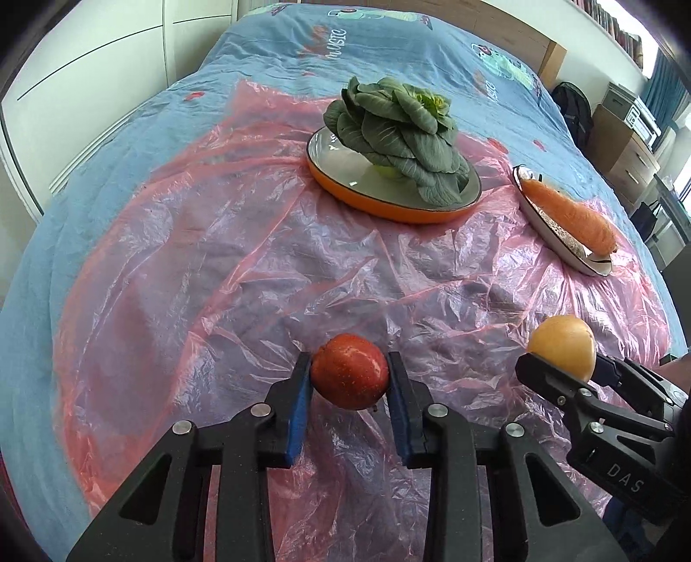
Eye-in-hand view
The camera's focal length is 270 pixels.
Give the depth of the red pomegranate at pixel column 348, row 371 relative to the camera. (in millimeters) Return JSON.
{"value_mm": 96}
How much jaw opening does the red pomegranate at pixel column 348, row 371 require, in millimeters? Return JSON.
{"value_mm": 32}
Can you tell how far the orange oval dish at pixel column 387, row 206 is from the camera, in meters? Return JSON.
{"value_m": 0.183}
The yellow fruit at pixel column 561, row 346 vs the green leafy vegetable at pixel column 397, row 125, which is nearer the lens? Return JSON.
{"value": "yellow fruit"}
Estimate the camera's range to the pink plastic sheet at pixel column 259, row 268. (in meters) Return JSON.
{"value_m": 0.147}
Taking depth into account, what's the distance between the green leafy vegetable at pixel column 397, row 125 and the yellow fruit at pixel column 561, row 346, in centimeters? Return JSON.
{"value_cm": 18.7}
